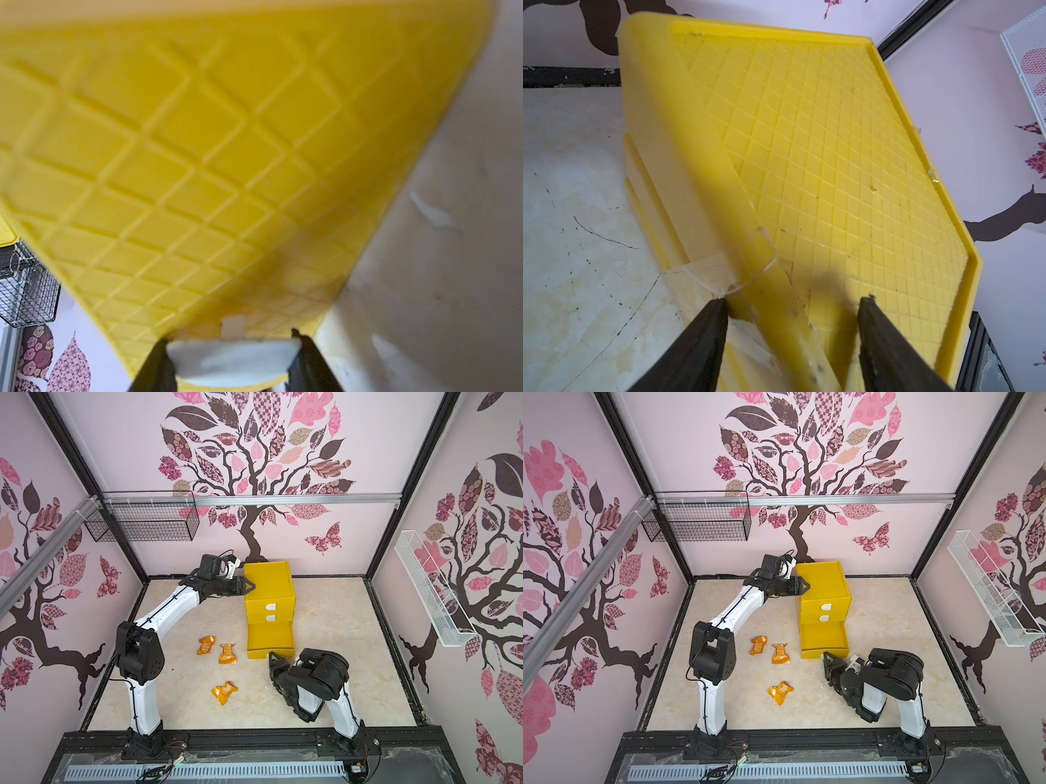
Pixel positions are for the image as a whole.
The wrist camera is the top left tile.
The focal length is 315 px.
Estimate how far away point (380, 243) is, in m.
0.073
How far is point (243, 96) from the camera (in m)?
0.041
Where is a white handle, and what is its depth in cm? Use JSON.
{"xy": [233, 360], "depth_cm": 8.3}
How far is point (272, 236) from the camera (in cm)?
6.4
